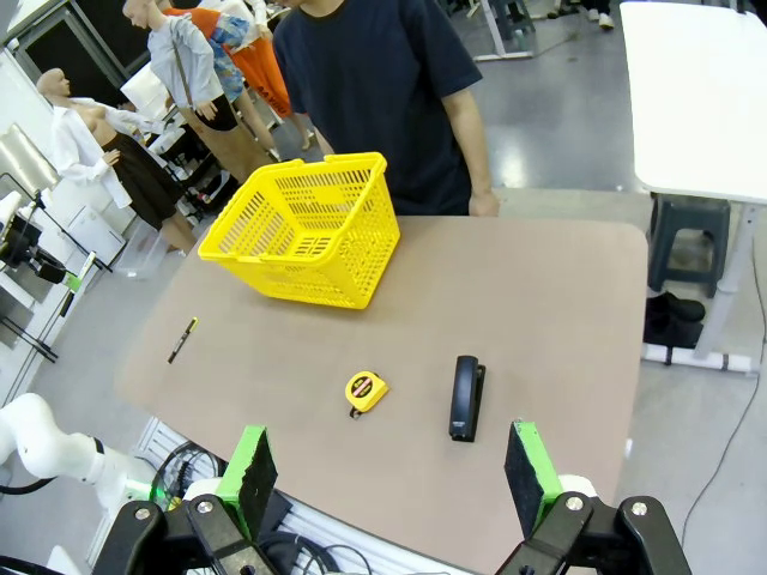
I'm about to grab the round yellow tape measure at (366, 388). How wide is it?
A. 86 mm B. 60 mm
B
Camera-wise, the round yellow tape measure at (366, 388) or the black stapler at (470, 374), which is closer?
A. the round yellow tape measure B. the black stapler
B
